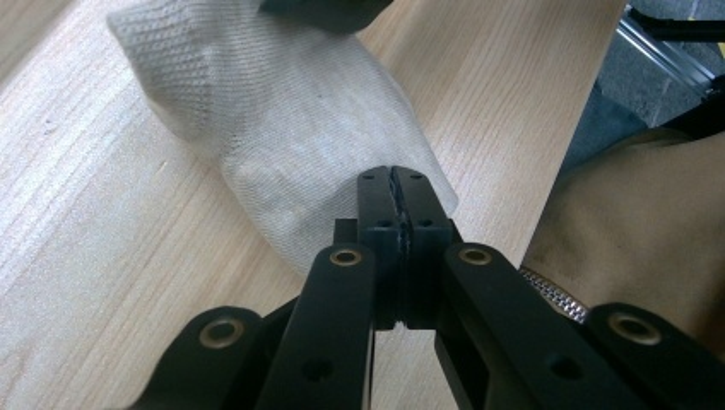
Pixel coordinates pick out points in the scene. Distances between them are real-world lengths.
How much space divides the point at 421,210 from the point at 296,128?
0.035 meters

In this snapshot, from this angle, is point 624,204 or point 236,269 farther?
point 624,204

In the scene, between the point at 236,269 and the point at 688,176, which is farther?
the point at 688,176

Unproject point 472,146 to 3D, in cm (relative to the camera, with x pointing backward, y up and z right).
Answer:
(-13.8, 2.2, 4.1)

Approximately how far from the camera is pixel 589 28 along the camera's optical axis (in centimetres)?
15.8

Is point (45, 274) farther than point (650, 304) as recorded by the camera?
No

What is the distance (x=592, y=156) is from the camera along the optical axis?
21.0cm

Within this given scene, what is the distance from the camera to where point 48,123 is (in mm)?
104

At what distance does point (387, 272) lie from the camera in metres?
0.067

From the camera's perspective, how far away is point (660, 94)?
1.006 metres

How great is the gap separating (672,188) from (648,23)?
1159mm

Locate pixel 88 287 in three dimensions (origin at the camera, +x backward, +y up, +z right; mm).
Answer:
(-102, -23, -76)

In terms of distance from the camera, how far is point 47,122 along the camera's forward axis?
0.104 metres

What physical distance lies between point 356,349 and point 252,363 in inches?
0.66

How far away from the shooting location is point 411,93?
0.133 metres

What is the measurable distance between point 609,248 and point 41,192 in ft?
0.684

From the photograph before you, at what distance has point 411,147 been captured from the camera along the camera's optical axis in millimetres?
100

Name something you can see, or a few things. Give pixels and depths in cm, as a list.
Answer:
- white cloth (282, 128): 8.4 cm
